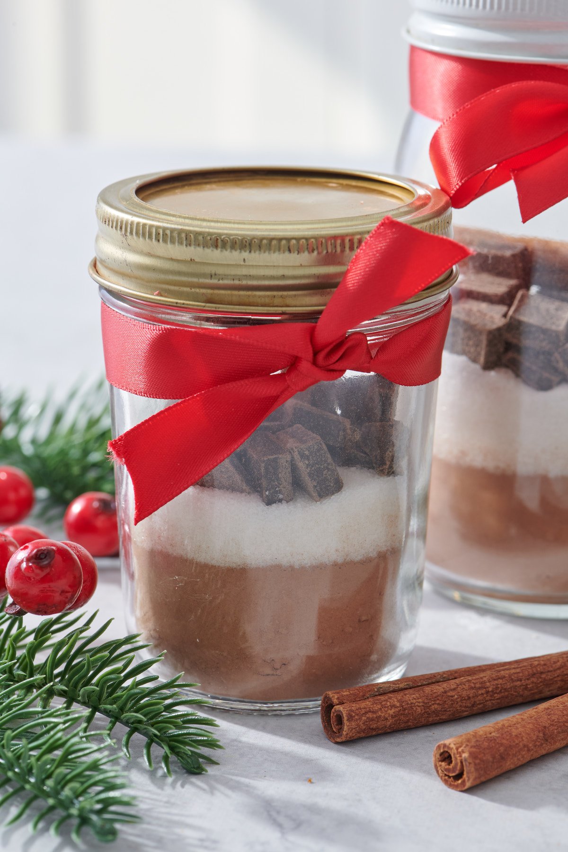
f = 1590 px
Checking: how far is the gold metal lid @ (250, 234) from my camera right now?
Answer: 12.4 inches
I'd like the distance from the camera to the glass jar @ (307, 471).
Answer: 12.9 inches
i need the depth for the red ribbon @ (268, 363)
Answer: 12.7 inches
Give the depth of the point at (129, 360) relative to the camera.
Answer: 13.3 inches
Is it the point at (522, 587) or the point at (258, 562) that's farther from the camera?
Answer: the point at (522, 587)
